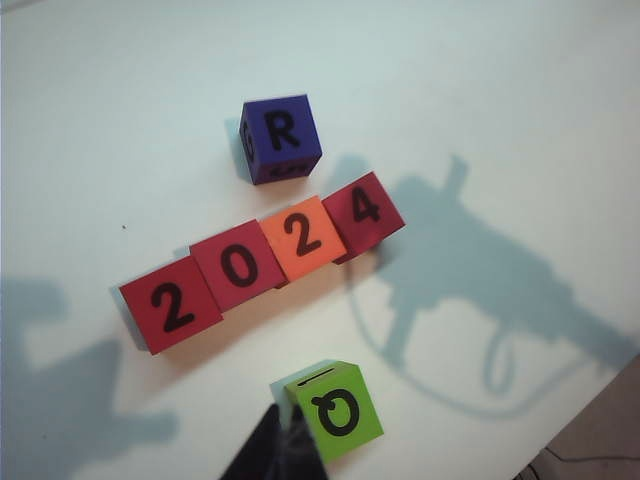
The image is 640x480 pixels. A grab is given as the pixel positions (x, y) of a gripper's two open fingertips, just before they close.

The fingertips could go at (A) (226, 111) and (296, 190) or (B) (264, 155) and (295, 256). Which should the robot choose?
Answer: A

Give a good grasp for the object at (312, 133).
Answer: [[263, 95], [294, 193]]

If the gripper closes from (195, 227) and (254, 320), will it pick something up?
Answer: Yes

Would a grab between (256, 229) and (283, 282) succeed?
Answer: No

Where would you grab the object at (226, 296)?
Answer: [[249, 212], [290, 299]]

